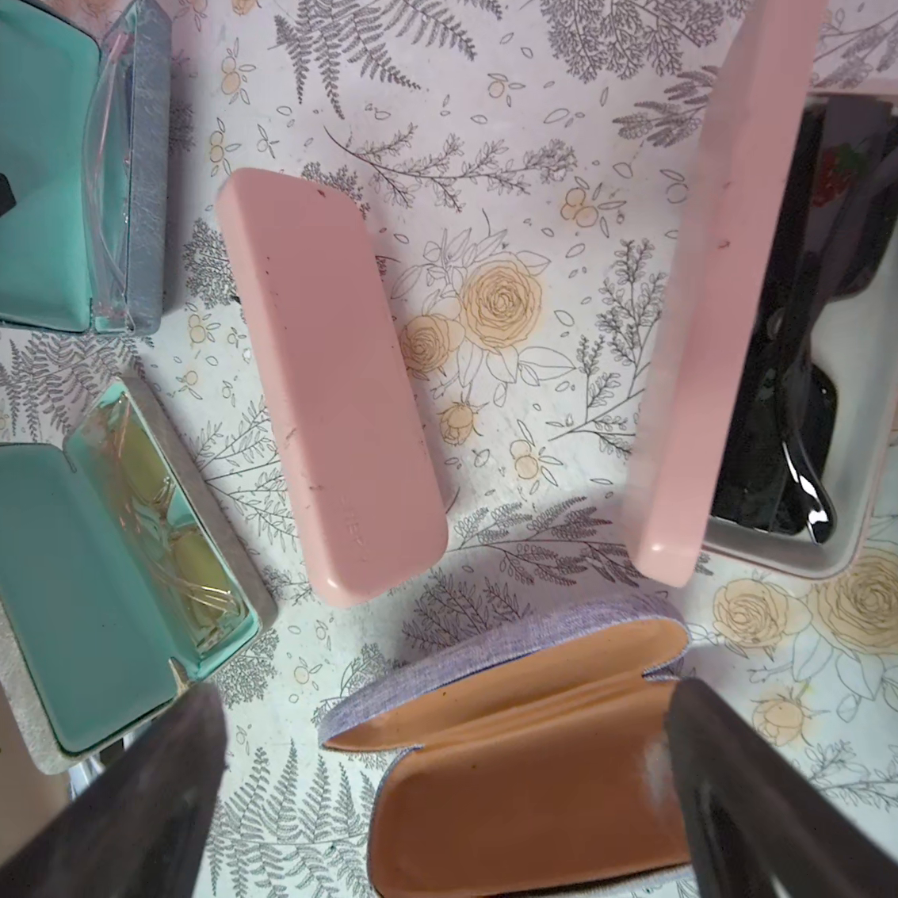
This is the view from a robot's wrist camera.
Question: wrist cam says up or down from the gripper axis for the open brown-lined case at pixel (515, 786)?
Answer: Down

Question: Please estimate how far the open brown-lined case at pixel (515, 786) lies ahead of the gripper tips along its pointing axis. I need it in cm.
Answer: 7.5 centimetres

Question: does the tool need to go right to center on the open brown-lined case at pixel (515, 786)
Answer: Yes

